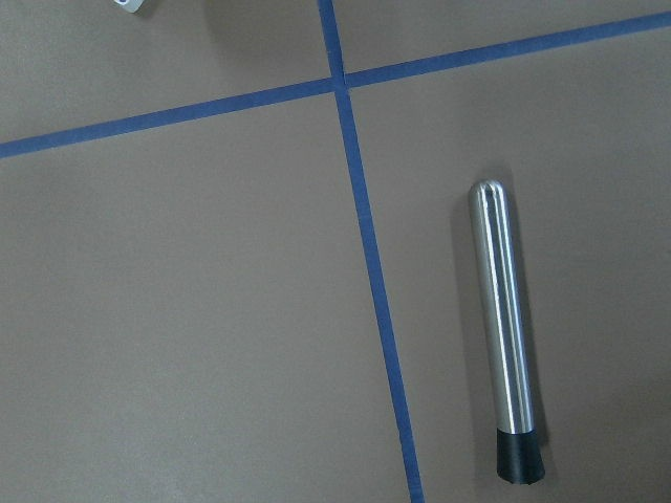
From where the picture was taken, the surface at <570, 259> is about 34.4 cm away.
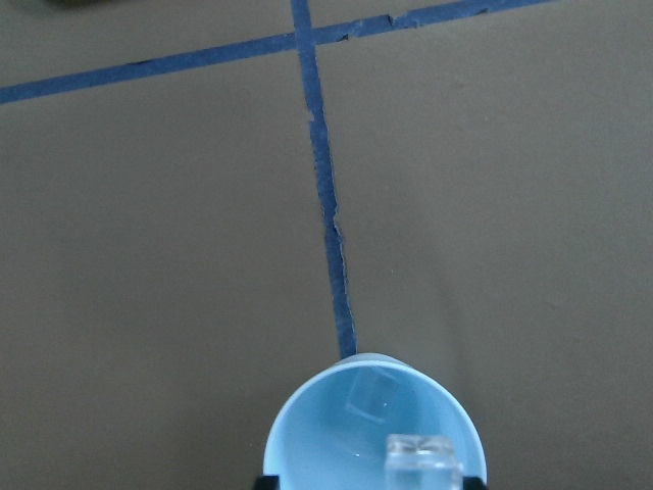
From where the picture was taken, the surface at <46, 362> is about 26.3 cm away.
